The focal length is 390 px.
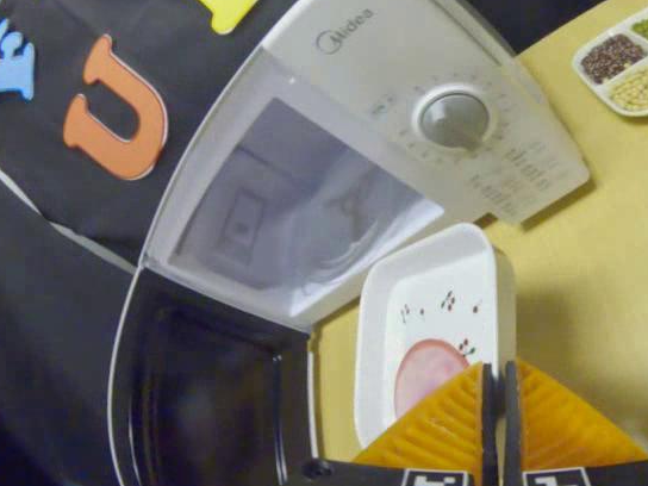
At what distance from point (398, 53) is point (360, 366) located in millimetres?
214

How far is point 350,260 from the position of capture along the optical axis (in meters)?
0.424

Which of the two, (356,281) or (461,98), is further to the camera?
(356,281)

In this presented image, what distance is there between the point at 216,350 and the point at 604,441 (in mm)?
419

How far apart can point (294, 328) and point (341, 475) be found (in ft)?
1.387

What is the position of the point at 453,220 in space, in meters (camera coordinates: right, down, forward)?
(0.117, -0.023, 0.329)

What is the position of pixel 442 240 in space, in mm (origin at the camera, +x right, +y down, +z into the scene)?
(66, -2, 206)

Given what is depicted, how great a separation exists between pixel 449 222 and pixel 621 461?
291 millimetres

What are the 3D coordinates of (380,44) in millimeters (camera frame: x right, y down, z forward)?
(21, -118, 177)

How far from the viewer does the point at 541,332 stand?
0.230 m

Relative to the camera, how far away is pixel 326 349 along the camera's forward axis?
47.0 cm

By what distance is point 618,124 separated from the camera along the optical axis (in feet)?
0.768

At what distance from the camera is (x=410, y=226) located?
35.9cm

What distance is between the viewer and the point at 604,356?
179mm

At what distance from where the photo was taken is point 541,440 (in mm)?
80

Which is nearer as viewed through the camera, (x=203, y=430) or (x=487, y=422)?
(x=487, y=422)

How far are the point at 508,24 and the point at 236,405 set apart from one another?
73.3cm

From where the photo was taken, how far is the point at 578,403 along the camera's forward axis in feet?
0.302

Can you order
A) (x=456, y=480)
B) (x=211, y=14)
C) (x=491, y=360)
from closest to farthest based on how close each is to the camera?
(x=456, y=480) → (x=491, y=360) → (x=211, y=14)

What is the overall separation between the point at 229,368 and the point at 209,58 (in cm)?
57.2

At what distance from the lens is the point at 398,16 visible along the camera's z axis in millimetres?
162

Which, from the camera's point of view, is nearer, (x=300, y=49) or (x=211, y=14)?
(x=300, y=49)

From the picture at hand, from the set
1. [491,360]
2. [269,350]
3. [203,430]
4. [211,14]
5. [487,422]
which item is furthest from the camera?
[211,14]
